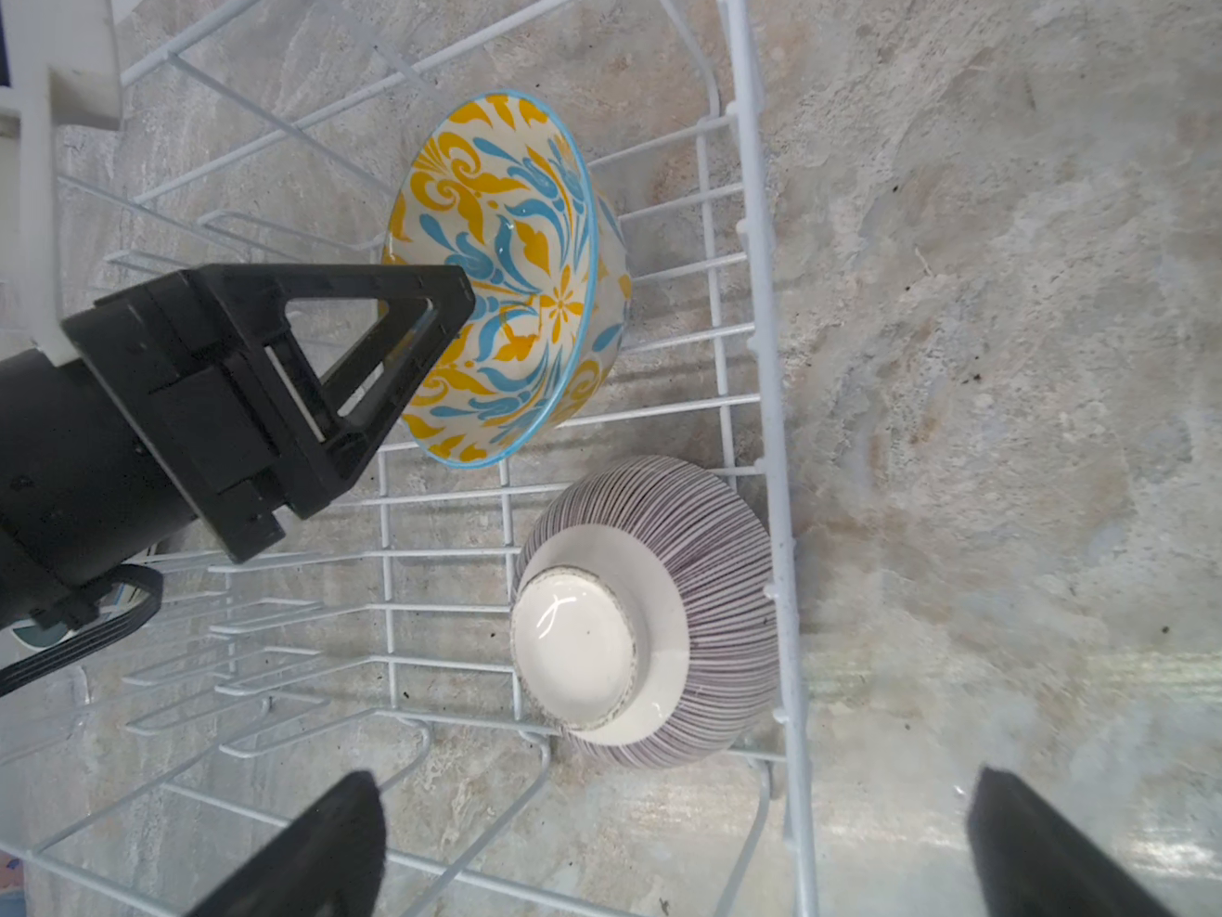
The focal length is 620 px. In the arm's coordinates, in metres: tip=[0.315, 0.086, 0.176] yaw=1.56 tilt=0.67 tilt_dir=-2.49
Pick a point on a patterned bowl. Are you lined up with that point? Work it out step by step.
Patterned bowl: at (499, 208)
Where the gripper would land if lowered vertically: (858, 607)
Error right in the image: about -0.124 m
Error up in the image: about 0.147 m
Image right, in the arm's axes = (cos(yaw), sin(yaw)) = (cos(1.56), sin(1.56)) = (0.011, 1.000)
Image up, in the arm's axes = (-sin(yaw), cos(yaw)) = (-1.000, 0.011)
Move = error right * image right + error up * image up = -0.124 * (0.011, 1.000) + 0.147 * (-1.000, 0.011) = (-0.148, -0.122) m
Target = tip + move = (0.315, 0.086) + (-0.148, -0.122) = (0.167, -0.036) m
Distance to move = sqrt((-0.148)^2 + (-0.122)^2) = 0.192 m
Lined up (within 0.02 m)? 0.192 >= 0.02, so no
